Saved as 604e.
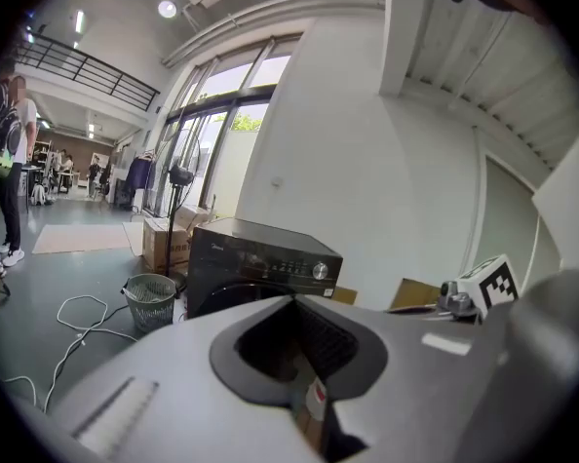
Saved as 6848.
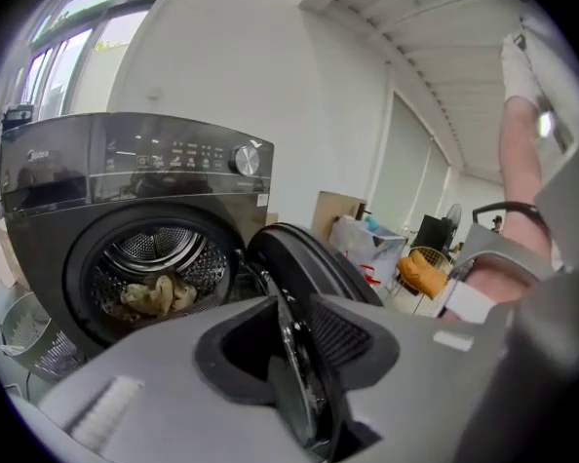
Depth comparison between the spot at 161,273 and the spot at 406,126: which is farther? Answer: The spot at 406,126
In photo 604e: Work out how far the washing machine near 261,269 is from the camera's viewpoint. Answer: 50.3 centimeters
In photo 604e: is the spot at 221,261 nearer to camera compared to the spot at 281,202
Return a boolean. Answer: True
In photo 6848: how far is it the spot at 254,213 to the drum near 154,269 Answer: 61.8 centimeters
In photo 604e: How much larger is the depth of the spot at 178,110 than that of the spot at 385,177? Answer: 131.3 centimeters
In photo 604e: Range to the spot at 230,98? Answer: 179.4 centimeters
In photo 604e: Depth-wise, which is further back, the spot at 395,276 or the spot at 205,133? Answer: The spot at 205,133
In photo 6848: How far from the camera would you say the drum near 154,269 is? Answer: 54.3 centimeters
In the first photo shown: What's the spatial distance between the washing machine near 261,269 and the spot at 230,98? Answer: 278.4 centimeters
